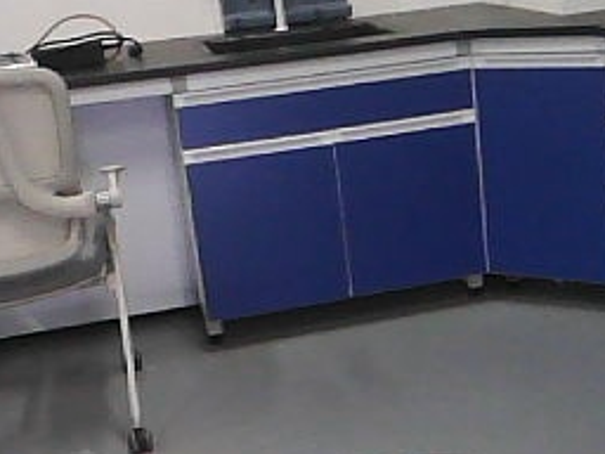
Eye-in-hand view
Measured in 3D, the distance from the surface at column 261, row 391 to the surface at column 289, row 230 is 0.48 m.
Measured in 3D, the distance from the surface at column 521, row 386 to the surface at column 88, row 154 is 1.38 m.
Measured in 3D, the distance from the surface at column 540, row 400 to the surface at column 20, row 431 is 1.18 m.
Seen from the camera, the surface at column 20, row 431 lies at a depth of 2.74 m.
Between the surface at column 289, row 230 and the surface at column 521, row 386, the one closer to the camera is the surface at column 521, row 386.
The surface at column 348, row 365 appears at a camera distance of 2.83 m.
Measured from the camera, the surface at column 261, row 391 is 2.75 m away.
